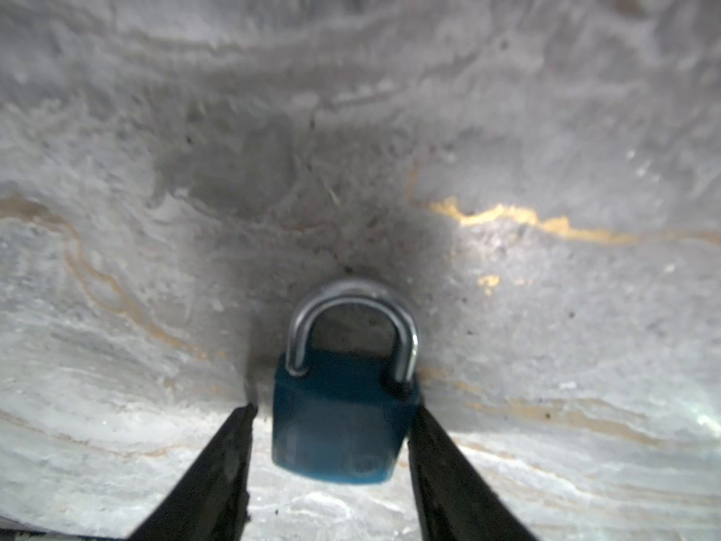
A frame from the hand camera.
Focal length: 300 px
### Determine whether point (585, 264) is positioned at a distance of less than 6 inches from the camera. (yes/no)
yes

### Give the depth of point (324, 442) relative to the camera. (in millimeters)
roughly 84 millimeters

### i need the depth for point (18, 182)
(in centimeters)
roughly 6.2 centimeters

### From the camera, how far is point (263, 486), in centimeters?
roughly 12.2 centimeters

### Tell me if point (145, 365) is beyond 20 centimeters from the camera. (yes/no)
no

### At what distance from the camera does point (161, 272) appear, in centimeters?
roughly 7.4 centimeters

